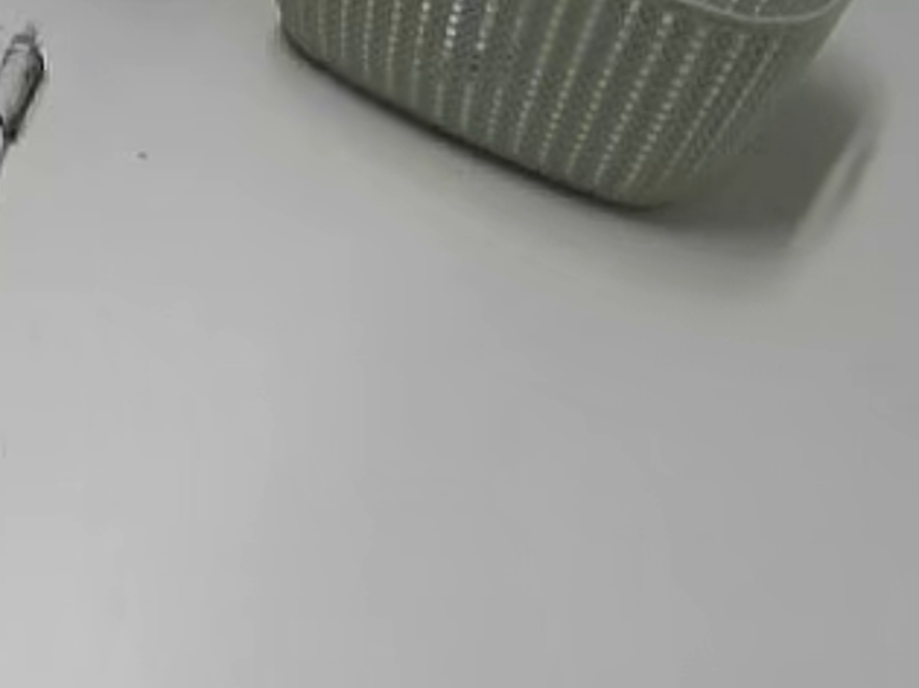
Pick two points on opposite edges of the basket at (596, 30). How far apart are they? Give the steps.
Physical span ≈ 18.8 cm
Opposite edges: (290, 45), (824, 45)
Apparent span = 824 - 290 = 534 px
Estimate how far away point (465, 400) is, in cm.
44.5
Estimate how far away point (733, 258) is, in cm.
49.7
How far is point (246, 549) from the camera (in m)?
0.404
